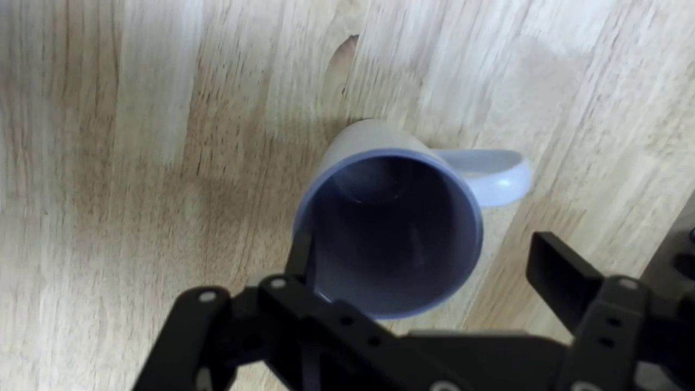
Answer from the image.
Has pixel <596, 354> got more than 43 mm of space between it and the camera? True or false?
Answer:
True
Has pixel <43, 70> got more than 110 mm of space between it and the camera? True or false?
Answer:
True
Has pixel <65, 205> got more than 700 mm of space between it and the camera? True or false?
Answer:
False
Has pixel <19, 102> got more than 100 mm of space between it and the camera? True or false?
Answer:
True
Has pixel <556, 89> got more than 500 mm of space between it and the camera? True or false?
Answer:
False
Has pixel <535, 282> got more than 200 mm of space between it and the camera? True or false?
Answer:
False
